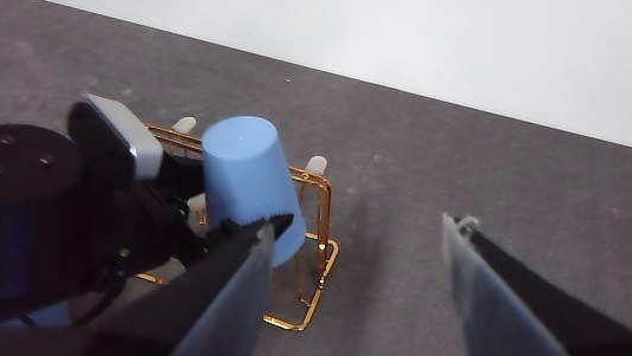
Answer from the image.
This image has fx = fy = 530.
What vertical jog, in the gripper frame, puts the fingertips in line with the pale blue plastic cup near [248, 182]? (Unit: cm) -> Down: 8.1 cm.
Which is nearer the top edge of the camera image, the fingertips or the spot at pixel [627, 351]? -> The fingertips.
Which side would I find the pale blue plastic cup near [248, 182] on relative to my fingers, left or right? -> Left.
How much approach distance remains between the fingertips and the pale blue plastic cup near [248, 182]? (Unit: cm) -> 19.7 cm.
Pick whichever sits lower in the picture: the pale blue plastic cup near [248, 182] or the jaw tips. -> The jaw tips.
